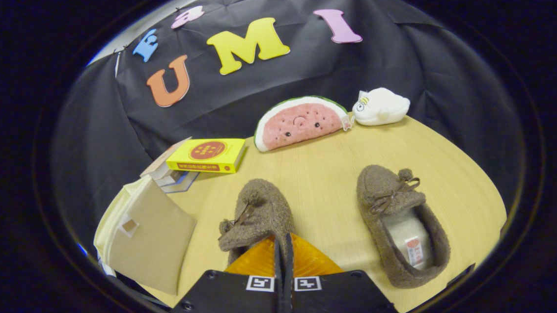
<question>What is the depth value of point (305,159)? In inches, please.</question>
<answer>about 16 inches</answer>
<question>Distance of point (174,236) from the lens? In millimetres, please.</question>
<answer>about 240 millimetres</answer>
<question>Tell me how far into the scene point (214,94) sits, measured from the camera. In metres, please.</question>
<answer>about 0.71 metres</answer>
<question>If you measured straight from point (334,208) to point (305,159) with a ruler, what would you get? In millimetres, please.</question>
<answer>about 188 millimetres</answer>
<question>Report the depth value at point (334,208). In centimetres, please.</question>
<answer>about 25 centimetres</answer>
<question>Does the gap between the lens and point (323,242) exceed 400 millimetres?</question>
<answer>no</answer>
